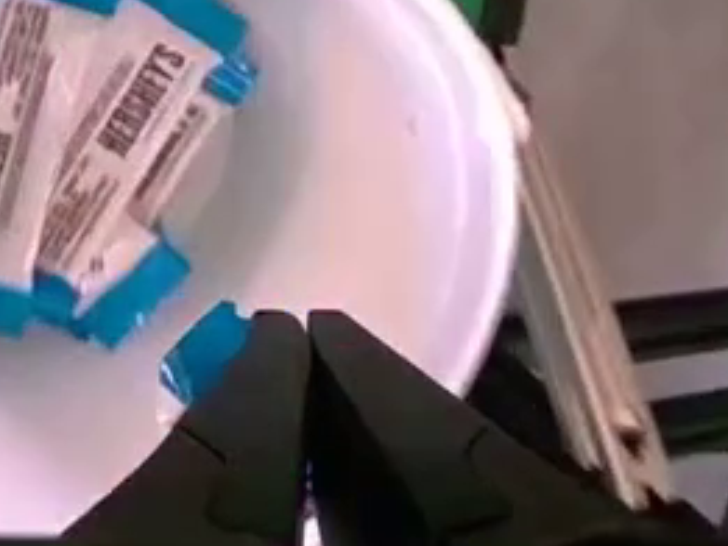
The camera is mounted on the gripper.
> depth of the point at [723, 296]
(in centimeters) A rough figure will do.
43 centimeters
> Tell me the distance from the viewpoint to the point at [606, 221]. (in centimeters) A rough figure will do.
158 centimeters
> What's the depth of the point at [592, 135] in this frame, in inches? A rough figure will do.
58 inches
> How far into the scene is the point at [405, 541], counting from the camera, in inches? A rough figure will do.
3 inches
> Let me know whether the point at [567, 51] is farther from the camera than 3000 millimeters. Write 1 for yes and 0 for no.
0
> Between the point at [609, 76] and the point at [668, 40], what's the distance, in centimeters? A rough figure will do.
12 centimeters
